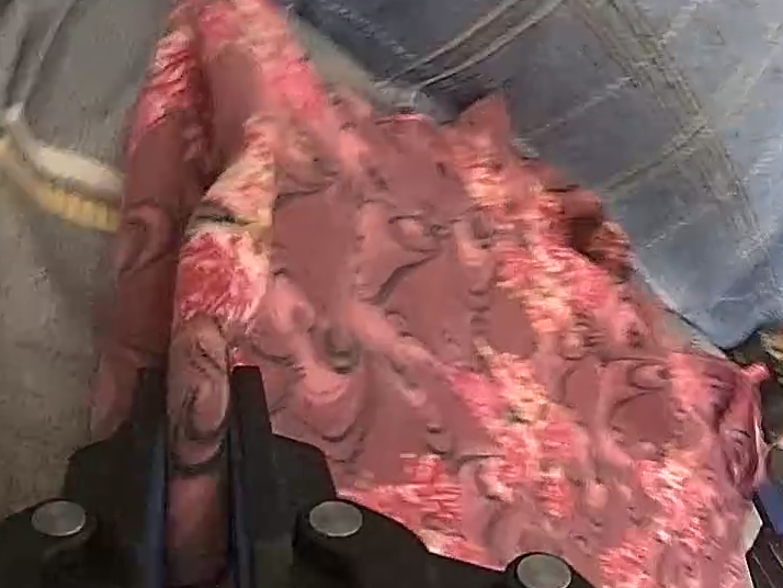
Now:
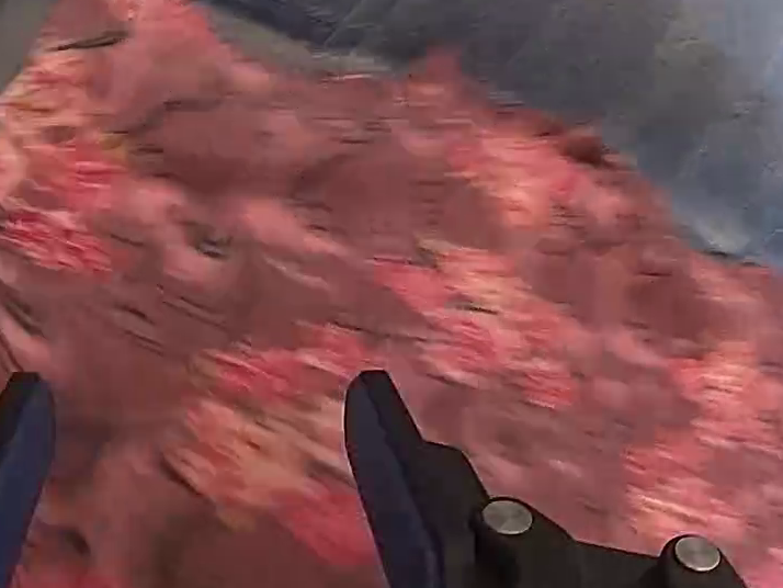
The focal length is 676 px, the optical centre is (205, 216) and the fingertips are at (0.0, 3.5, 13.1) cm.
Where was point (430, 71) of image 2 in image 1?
[475, 121]
